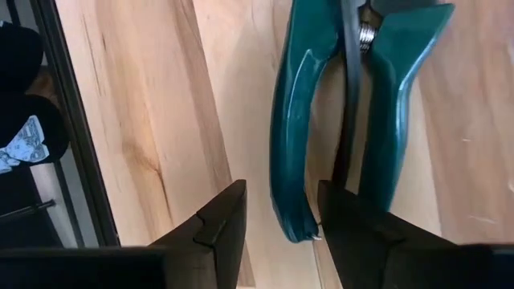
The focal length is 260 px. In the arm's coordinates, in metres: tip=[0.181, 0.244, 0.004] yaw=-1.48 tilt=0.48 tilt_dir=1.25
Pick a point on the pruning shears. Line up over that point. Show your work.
Pruning shears: at (290, 120)
Where the gripper would land: (287, 188)
Gap right in the image: about 0.005 m
Gap up in the image: about 0.030 m
Image right, in the arm's axes = (cos(yaw), sin(yaw)) = (cos(-1.48), sin(-1.48)) = (0.091, -0.996)
Image up, in the arm's axes = (-sin(yaw), cos(yaw)) = (0.996, 0.091)
Move = gap right * image right + gap up * image up = 0.005 * (0.091, -0.996) + 0.030 * (0.996, 0.091) = (0.030, -0.002) m
Goal = tip + move = (0.181, 0.244) + (0.030, -0.002) = (0.211, 0.242) m
Length of the move = sqrt(0.030^2 + (-0.002)^2) = 0.030 m
Lined up already (within 0.02 m)? 0.030 >= 0.02, so no
